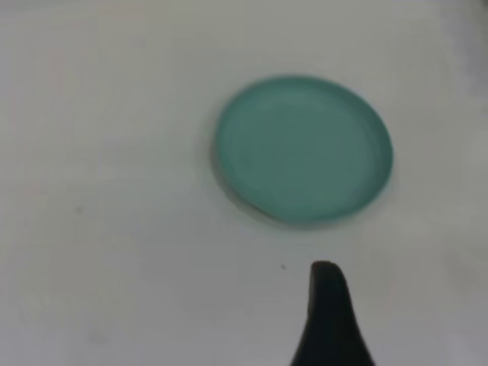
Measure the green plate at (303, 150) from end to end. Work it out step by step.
Real span ≈ 19.6 cm
Endpoints: (216, 149), (392, 149)
Span in pixels = 392 - 216 = 176 px
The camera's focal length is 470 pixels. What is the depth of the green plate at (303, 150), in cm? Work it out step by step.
Distance from the camera = focal length · real span / span in pixels = 470 · 19.6 / 176 = 52.3 cm
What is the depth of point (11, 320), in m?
0.407
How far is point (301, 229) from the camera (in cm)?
47.8
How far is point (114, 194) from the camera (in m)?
0.473
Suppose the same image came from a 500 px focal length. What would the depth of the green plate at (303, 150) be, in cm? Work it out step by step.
Distance from the camera = focal length · real span / span in pixels = 500 · 19.6 / 176 = 55.7 cm
